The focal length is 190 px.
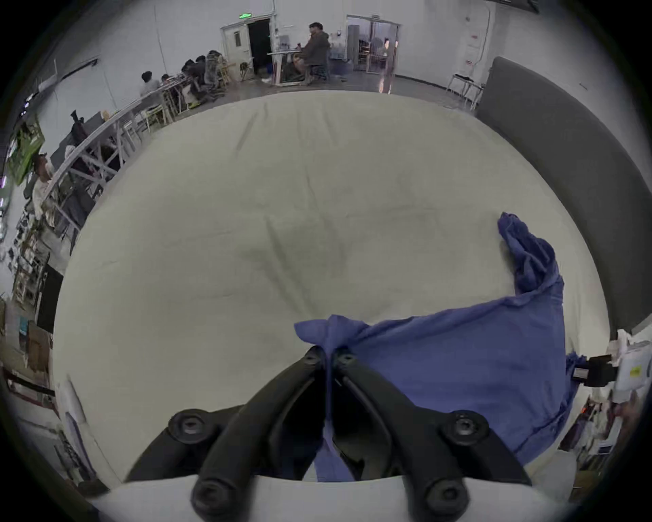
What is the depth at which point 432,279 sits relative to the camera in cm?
22.8

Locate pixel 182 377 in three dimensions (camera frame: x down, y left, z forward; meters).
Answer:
(0.139, 0.173, 0.163)

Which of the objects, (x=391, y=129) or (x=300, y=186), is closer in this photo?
(x=300, y=186)

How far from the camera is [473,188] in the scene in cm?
33.0

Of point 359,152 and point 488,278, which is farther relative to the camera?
point 359,152

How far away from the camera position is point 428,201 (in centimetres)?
29.7

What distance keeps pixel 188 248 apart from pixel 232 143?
12.96 inches

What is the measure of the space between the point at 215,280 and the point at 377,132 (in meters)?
0.50

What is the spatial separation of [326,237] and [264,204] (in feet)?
0.38

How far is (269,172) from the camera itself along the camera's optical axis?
1.078ft

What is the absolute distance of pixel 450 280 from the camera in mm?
227

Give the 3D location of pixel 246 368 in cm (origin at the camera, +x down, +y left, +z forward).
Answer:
(11.5, 8.6, 17.7)

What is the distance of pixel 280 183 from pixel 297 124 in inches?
10.70

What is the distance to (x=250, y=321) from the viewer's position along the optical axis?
0.20 metres

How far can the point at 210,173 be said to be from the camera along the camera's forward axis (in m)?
0.34

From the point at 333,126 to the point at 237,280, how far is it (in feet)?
1.50

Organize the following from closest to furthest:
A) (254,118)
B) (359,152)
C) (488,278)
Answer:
(488,278) < (359,152) < (254,118)

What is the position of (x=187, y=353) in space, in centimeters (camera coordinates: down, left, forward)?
(11.2, 16.9, 17.8)

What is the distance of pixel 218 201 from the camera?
0.29 meters

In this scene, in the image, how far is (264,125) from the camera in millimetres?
451

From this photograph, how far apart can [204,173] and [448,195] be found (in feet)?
1.65

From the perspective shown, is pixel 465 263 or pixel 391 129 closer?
pixel 465 263

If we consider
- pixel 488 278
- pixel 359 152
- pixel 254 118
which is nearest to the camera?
pixel 488 278
